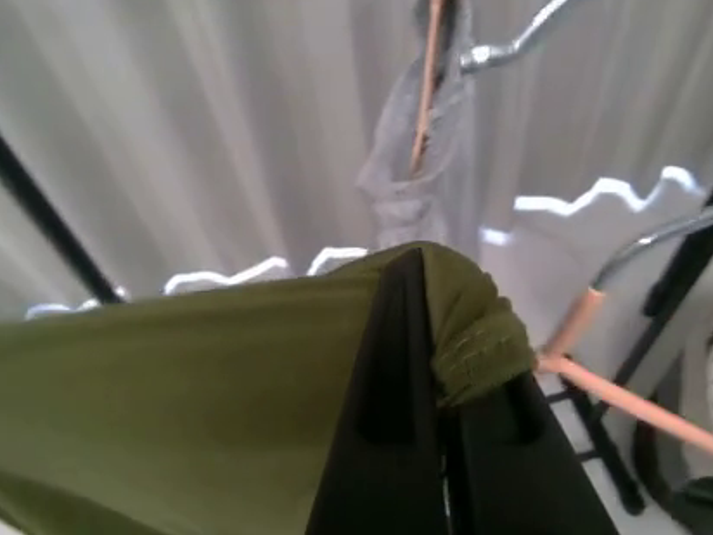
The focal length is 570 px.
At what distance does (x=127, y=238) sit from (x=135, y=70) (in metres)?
0.43

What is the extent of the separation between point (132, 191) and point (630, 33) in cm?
111.7

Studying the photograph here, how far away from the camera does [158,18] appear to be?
0.94 metres

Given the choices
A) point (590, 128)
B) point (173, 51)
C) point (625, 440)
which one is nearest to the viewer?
point (173, 51)

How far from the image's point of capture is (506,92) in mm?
1228

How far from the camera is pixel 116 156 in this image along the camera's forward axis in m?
1.12

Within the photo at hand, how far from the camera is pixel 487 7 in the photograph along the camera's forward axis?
1.07 m

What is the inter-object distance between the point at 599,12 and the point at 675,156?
2.027ft

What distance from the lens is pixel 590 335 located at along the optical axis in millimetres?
1311

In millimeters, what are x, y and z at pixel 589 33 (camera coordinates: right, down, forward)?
(492, -493, 1174)

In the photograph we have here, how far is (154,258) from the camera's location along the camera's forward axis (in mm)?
1368

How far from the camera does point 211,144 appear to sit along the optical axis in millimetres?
1155

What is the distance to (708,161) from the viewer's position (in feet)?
5.25

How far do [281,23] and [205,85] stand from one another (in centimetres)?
18.3

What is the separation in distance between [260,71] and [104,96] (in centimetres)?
27.9

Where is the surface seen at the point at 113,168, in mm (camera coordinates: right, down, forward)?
(-486, -197, 1143)

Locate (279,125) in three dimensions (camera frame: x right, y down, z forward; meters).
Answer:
(-0.156, -0.289, 1.162)

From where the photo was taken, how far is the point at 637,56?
4.095 ft

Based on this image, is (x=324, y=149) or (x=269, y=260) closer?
(x=324, y=149)

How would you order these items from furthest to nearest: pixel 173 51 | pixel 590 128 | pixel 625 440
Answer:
pixel 590 128 > pixel 625 440 > pixel 173 51

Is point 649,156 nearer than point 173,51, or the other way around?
point 173,51

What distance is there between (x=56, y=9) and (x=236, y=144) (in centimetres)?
38.4

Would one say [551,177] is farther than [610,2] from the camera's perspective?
Yes
